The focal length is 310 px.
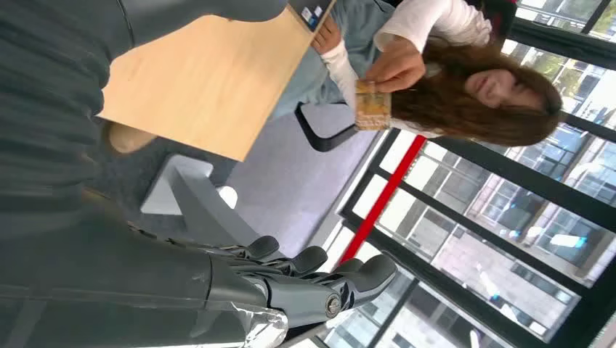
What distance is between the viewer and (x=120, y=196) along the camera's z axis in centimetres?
149.1

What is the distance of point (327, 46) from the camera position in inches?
33.10
